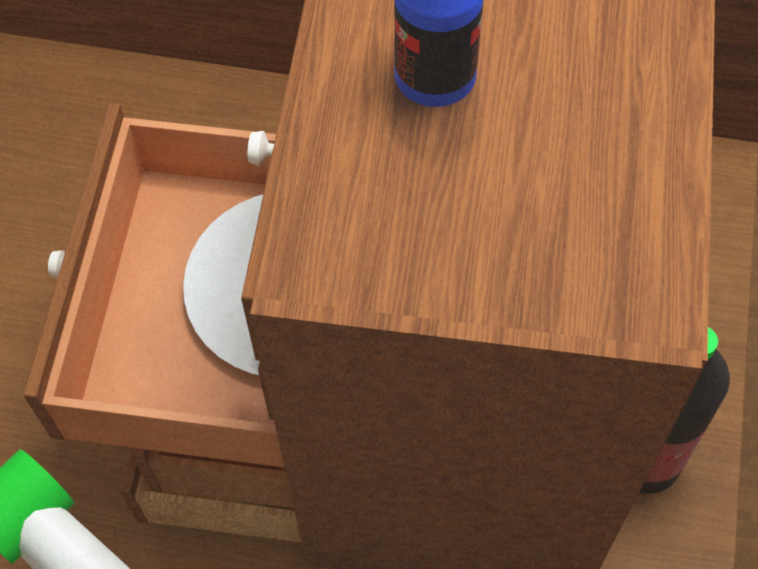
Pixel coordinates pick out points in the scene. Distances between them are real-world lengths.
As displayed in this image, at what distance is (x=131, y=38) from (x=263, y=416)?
2.343 ft

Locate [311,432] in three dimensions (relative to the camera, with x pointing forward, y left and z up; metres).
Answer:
(1.041, 0.055, -0.121)

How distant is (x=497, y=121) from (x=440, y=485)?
0.347 m

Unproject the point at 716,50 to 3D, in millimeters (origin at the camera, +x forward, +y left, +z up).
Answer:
(1517, -403, 279)

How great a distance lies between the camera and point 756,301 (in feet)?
7.362

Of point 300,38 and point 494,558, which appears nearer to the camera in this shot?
point 300,38

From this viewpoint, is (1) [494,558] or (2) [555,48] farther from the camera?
(1) [494,558]

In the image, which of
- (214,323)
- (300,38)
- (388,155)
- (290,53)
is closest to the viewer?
(388,155)

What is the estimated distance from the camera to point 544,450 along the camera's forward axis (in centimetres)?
100.5

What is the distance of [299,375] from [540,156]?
23.8cm

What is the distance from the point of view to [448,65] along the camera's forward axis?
2.943 feet

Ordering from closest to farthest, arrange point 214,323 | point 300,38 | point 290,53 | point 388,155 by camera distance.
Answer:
point 388,155 < point 300,38 < point 214,323 < point 290,53

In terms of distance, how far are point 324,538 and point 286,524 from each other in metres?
0.063

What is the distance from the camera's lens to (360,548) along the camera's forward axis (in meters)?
1.317

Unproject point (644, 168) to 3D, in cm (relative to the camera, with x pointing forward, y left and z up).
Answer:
(91.2, -19.0, 8.3)

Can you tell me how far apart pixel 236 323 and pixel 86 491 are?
0.338 meters

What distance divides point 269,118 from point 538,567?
71.3 cm

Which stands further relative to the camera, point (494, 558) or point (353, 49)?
point (494, 558)

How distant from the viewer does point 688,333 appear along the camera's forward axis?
2.788 feet

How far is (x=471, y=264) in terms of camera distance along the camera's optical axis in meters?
0.877

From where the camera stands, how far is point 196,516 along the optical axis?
136.9 cm

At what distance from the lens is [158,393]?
1.224 meters

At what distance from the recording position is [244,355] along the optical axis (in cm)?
122.6
